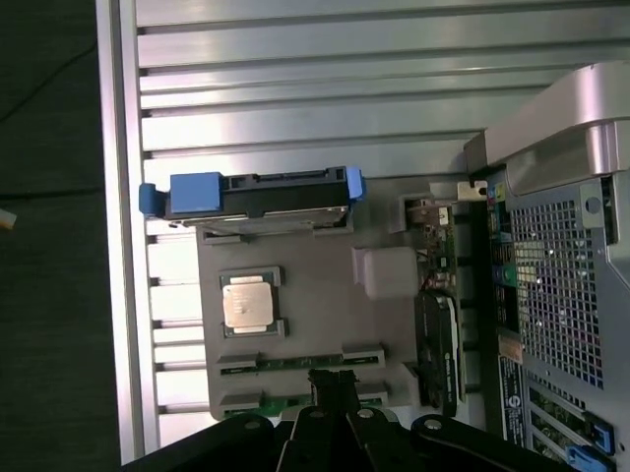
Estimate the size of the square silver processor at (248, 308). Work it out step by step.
Actual size ≈ 4.8 cm
Edges: (246, 277), (250, 332)
Size in the image = √((250 − 246)² + (332 − 277)²) = 55 px
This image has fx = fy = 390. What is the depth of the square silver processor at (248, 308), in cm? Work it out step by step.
Distance = focal length × actual size ÷ size in the image = 390 × 4.8 ÷ 55 = 34.0 cm
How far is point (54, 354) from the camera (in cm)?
121.6
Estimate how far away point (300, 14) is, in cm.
36.9
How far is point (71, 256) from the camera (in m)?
1.224
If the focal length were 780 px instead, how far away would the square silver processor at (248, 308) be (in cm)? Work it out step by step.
Distance = focal length × actual size ÷ size in the image = 780 × 4.8 ÷ 55 = 68.1 cm
